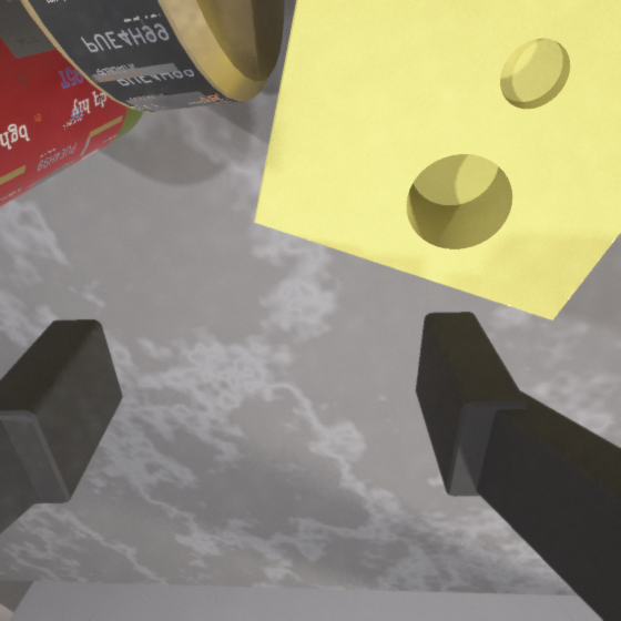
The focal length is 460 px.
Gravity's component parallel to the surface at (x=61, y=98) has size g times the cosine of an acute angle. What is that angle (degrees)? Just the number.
0
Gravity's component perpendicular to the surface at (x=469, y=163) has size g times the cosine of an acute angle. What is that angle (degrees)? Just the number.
0
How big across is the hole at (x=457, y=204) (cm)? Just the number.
2.7
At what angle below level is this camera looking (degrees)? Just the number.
51
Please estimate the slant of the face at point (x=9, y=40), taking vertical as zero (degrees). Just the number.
0
